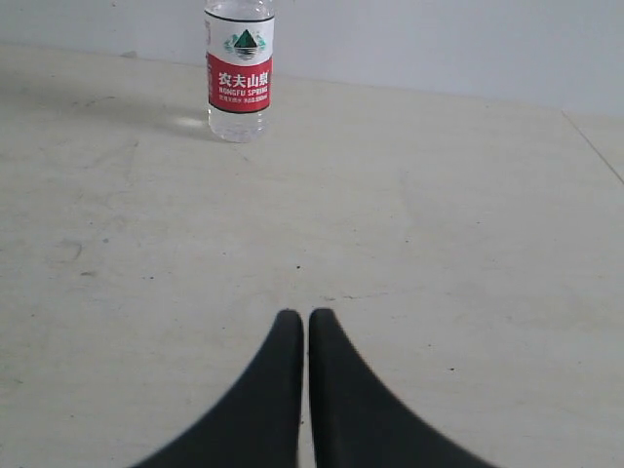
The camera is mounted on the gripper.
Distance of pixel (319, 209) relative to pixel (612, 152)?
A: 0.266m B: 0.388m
B
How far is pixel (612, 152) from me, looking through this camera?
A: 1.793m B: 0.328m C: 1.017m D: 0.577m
D
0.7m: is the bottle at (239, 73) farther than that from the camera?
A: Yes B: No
B
